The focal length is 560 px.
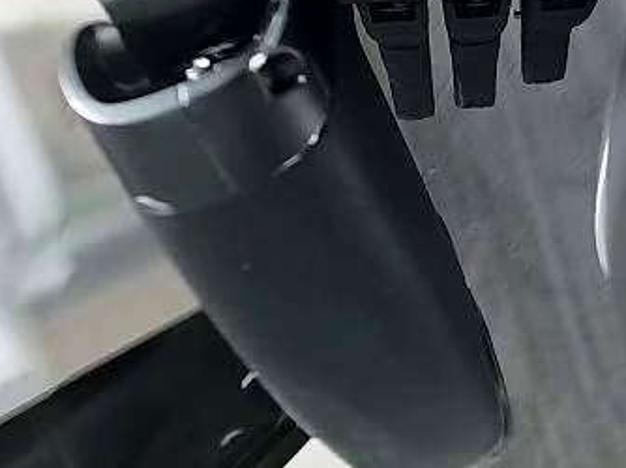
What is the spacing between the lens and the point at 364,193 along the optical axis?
2.66 inches

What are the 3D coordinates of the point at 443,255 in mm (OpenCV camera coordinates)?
(19, 3, 83)

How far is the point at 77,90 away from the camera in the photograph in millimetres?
62

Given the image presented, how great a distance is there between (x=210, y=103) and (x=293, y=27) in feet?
0.038

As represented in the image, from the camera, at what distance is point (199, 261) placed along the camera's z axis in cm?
7.0

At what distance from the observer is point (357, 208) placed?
0.068 m

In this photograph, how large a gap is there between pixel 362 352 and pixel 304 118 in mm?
35

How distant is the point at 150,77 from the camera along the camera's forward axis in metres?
0.064

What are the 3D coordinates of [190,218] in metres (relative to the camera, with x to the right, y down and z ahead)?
(-0.013, -0.002, 0.065)

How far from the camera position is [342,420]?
8.8 cm

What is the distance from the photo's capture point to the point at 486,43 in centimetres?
12.2

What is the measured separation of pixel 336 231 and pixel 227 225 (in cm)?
1.2

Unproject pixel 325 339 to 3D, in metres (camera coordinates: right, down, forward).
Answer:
(0.002, 0.014, 0.078)

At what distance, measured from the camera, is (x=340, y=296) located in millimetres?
73

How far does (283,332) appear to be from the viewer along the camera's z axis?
0.250 feet

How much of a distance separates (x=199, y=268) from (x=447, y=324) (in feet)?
0.119
